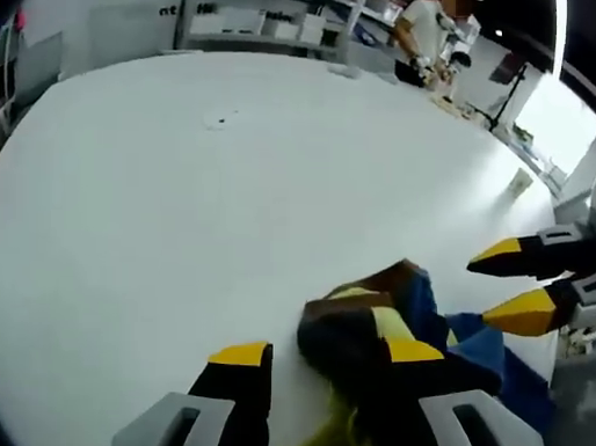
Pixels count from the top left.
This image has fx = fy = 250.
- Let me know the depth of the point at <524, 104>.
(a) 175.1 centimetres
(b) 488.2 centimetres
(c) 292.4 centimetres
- c
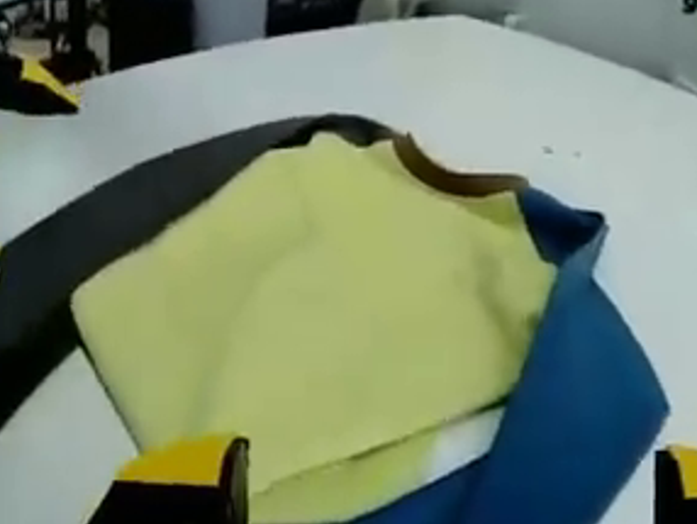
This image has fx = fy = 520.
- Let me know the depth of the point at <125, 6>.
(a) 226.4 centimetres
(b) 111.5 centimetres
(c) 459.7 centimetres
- a
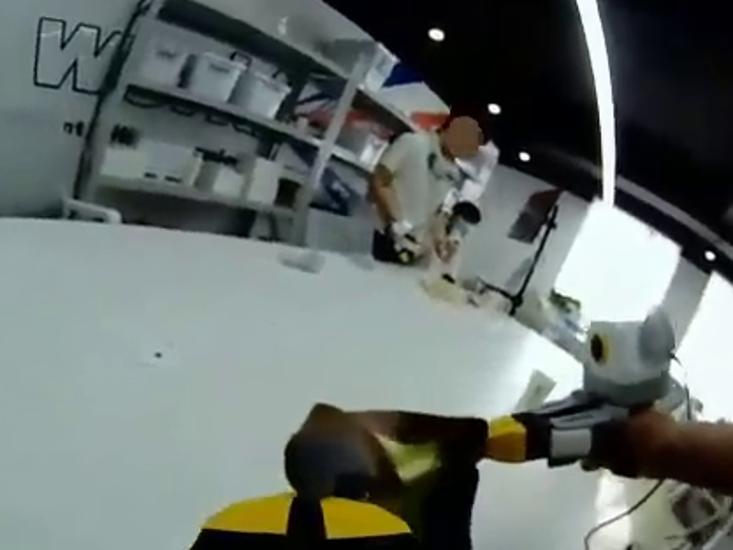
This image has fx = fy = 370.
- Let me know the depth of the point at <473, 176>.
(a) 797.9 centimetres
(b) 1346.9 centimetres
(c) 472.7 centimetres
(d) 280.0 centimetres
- c
